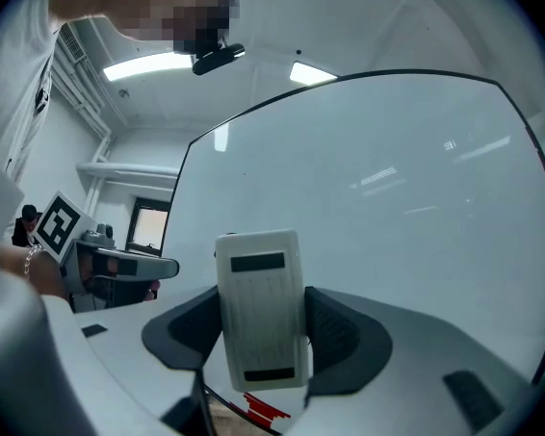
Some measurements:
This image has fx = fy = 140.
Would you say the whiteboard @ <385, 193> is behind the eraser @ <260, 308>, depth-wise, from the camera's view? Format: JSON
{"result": true}

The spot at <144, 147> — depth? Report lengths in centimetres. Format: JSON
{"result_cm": 191.3}

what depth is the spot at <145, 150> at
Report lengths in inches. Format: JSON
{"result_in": 75.2}

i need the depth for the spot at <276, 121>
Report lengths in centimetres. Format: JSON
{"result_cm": 35.6}

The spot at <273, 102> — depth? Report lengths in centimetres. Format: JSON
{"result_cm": 38.8}

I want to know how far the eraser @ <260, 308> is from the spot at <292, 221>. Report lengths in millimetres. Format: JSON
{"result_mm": 198}

